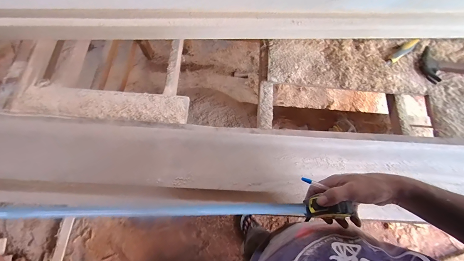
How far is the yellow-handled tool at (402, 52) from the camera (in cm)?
74.3
